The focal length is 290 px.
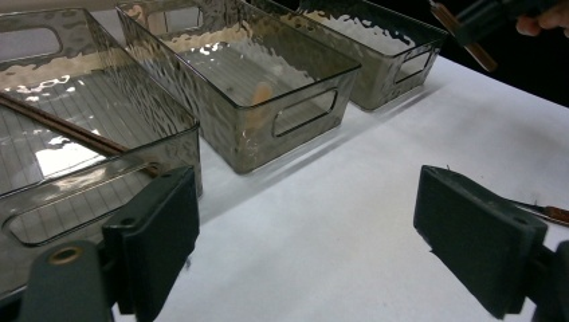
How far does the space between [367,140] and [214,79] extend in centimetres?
21.1

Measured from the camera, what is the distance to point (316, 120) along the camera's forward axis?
0.974 ft

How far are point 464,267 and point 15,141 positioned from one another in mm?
355

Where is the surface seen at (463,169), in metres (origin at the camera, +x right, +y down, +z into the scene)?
(0.198, 0.010, 0.316)

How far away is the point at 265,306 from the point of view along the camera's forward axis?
19.1 cm

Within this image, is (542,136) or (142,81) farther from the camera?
(542,136)

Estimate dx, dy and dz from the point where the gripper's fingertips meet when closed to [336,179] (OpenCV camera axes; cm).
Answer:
(4.1, 1.1, 17.0)

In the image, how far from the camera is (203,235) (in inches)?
8.79

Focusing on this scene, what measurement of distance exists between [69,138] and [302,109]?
24.6 centimetres

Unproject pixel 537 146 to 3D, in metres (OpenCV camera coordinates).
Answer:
(0.322, -0.017, 0.364)

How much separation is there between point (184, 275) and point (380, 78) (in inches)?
11.39

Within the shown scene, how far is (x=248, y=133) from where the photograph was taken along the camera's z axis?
239 millimetres

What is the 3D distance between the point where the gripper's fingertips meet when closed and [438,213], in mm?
45

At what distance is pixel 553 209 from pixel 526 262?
29.6 centimetres

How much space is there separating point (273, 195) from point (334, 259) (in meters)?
0.076

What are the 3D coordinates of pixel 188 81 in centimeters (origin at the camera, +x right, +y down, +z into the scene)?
(-8.8, -7.4, 27.0)

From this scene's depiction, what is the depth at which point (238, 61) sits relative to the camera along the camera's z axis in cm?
43.0

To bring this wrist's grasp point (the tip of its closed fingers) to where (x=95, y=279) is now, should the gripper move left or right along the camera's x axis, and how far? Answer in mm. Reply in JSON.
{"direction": "left", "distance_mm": 45}

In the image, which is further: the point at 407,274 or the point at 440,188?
the point at 407,274

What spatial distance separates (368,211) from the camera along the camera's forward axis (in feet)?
0.850

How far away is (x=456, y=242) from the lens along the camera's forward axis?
0.079 metres

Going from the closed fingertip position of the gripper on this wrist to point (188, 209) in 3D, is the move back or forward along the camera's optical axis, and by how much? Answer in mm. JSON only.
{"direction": "back", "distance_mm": 26}

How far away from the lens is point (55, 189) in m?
0.156

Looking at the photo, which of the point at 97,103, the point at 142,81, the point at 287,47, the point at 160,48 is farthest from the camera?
the point at 287,47

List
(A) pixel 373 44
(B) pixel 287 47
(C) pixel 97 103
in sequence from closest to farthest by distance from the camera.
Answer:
(C) pixel 97 103, (B) pixel 287 47, (A) pixel 373 44

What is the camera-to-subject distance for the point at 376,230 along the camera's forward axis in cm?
24.6

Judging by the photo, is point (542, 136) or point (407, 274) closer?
point (407, 274)
